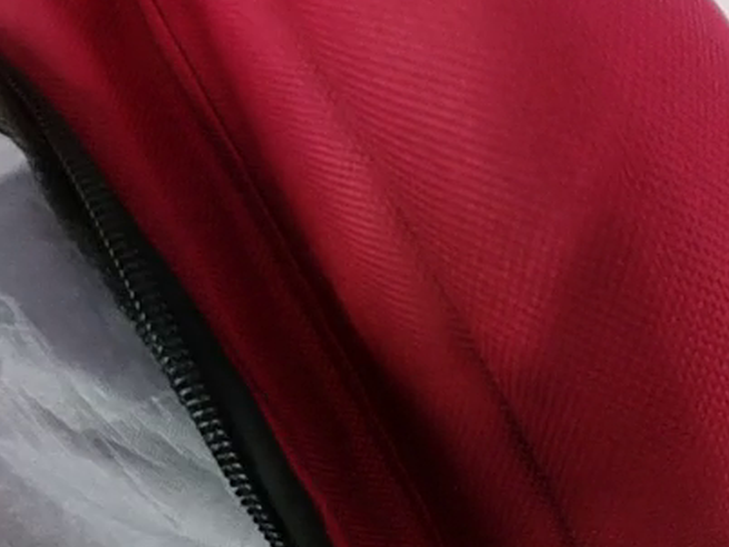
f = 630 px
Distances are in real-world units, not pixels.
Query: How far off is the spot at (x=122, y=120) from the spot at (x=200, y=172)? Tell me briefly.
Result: approx 1.6 centimetres
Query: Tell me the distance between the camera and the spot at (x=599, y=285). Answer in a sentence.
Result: The depth is 6.6 centimetres.
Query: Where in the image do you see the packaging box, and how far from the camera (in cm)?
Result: I can't see the packaging box here.
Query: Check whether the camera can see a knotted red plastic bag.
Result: No
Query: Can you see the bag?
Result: Yes
